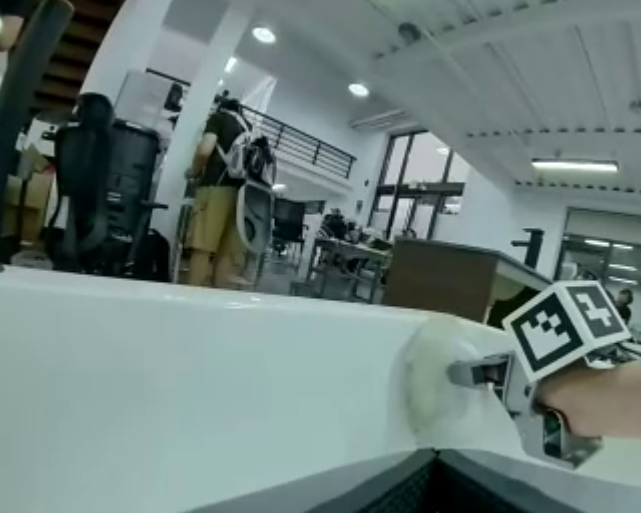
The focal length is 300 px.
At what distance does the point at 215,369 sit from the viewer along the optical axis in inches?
9.85

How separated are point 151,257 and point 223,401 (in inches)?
88.88

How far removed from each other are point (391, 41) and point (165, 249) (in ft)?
9.12

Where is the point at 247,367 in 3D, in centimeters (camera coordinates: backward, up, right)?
(-26.3, -9.4, -6.7)

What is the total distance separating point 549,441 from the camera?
0.570 ft

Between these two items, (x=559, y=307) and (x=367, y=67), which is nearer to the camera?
(x=559, y=307)

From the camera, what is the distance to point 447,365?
322 mm

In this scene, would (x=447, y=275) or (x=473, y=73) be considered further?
(x=473, y=73)

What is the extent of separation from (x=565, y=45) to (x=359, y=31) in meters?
1.93

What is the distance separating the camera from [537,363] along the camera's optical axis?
0.615ft

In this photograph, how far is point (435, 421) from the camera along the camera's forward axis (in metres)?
0.32

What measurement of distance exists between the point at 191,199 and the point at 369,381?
7.631ft

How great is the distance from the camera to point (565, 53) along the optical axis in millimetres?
1826

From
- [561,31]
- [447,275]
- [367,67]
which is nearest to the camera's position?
[447,275]

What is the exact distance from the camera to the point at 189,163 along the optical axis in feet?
7.94

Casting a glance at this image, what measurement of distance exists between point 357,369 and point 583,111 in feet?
12.45

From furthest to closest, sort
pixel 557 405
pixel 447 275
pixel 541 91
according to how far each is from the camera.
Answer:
pixel 541 91, pixel 447 275, pixel 557 405

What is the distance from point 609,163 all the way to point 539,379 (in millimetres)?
4053

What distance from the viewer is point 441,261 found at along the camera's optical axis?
0.94 meters

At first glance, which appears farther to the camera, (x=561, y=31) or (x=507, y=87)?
(x=507, y=87)

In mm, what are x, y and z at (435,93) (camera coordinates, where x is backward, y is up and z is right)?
(-3315, 2019, 1247)

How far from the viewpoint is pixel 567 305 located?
0.18m

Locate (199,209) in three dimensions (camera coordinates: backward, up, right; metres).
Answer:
(-2.038, 0.305, -0.781)
